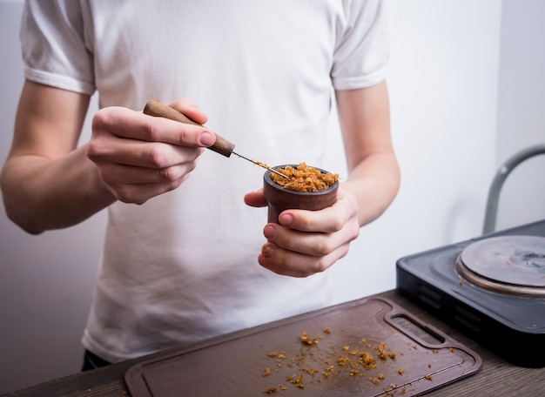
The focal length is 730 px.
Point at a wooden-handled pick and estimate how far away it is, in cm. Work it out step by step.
Pixel: (182, 118)
Edge pixels: (147, 103), (288, 178)
Apparent span = sqrt((288 - 147)^2 + (178 - 103)^2) = 160 px
Actual span: about 15.3 cm
Distance = focal length * actual span / apparent span = 730 * 15.3 / 160 = 69.8 cm
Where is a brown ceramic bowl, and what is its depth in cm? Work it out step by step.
Pixel: (295, 197)
Edge pixels: (265, 196), (336, 197)
Apparent span = sqrt((336 - 265)^2 + (197 - 196)^2) = 71 px
Actual span: about 7.0 cm
Distance = focal length * actual span / apparent span = 730 * 7.0 / 71 = 72.0 cm
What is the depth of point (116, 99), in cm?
90.2
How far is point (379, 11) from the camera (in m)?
0.955
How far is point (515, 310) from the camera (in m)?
0.795
